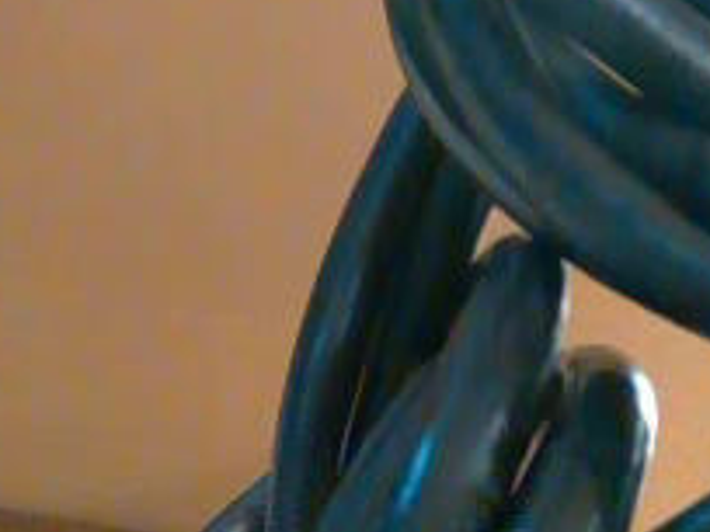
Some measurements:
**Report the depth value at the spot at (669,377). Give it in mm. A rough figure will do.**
790 millimetres from the camera.

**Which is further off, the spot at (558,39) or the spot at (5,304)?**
It's the spot at (5,304).

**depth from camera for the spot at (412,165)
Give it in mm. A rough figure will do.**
Close to 97 millimetres.

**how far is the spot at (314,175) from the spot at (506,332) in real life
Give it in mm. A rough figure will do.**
691 millimetres

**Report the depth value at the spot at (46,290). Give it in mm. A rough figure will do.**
807 millimetres or so.

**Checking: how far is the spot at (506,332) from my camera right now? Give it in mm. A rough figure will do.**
The spot at (506,332) sits about 84 millimetres away.

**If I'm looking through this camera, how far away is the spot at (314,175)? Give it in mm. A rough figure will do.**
Its depth is about 770 millimetres.

